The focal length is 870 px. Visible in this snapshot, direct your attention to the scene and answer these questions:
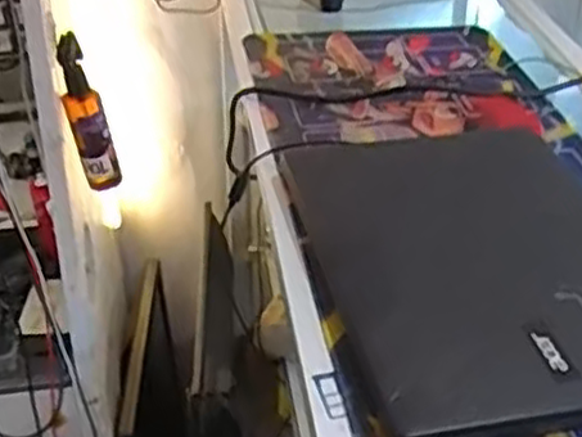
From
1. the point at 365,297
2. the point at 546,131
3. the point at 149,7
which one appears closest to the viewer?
the point at 365,297

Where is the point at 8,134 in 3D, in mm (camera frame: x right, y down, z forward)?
(-366, -109, 1151)

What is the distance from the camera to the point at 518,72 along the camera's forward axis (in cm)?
94.0

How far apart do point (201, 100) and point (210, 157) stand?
9.6 cm

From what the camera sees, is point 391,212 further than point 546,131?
No

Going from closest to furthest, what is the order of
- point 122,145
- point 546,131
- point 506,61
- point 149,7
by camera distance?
point 546,131
point 506,61
point 149,7
point 122,145

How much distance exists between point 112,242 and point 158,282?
0.136 meters

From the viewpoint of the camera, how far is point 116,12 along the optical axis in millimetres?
1202

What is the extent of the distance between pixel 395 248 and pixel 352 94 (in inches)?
12.28

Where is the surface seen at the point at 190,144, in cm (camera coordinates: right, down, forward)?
(-15.7, -11.6, 138.5)

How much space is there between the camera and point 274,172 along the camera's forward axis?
2.543 ft

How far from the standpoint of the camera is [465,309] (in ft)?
1.880

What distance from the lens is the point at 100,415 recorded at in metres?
0.973

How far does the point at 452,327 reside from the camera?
1.833 feet

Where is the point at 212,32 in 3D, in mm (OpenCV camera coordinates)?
(-113, -267, 1276)

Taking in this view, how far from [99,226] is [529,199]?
736 millimetres

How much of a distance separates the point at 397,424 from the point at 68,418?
0.551 metres

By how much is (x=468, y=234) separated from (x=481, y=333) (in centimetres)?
10.1

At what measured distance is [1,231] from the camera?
3.824 ft

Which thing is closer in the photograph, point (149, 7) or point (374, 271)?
point (374, 271)

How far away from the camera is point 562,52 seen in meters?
1.133

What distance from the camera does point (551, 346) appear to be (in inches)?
21.49

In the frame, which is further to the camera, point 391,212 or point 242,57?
point 242,57
